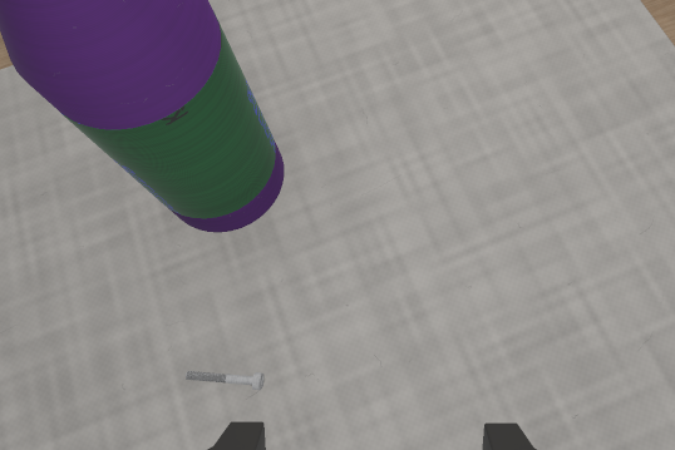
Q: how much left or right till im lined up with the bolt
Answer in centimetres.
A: left: 4.9cm
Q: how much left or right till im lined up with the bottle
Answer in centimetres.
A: left: 5.1cm
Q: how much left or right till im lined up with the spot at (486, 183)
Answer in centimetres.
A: right: 4.3cm
